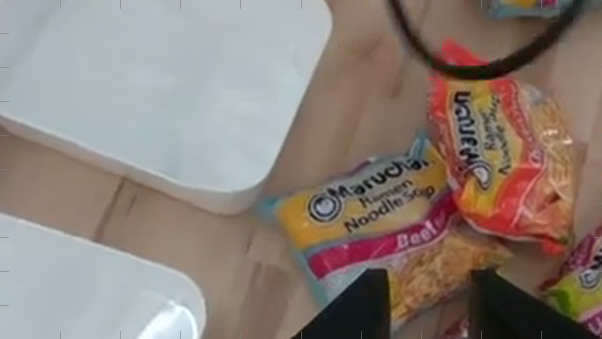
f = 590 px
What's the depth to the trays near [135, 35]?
0.437 m
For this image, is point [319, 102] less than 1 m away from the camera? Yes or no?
yes
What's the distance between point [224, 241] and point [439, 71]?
0.187 m
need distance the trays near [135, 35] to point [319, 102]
0.137 m
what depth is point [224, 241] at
0.398 m
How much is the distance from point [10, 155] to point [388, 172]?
0.246 m
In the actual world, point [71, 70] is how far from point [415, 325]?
0.292 m
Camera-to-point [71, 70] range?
0.427 m
